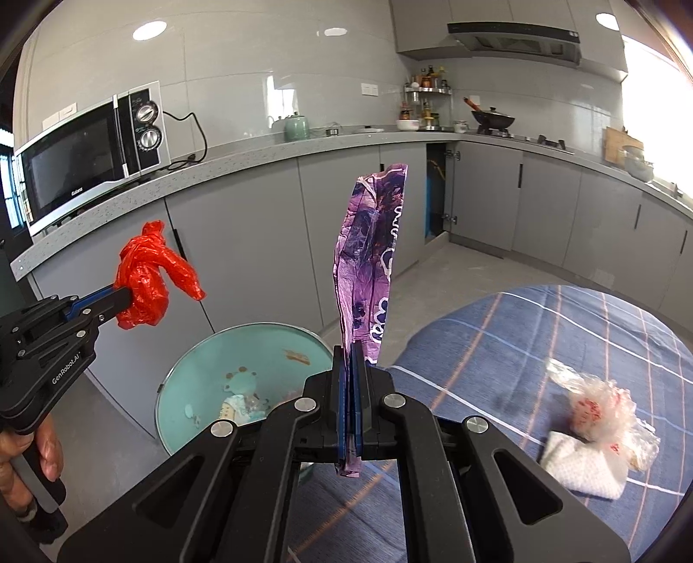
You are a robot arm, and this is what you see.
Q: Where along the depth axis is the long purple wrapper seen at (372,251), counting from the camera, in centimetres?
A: Looks like 15.8 cm.
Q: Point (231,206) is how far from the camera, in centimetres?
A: Somewhere near 62.7 cm.
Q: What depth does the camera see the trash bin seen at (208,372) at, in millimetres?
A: Its depth is about 324 mm.
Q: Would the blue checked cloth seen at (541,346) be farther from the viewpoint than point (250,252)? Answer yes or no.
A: No
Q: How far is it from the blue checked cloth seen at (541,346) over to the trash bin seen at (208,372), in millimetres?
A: They're about 423 mm apart.
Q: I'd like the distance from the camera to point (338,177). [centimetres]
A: Estimated at 85.6 cm.
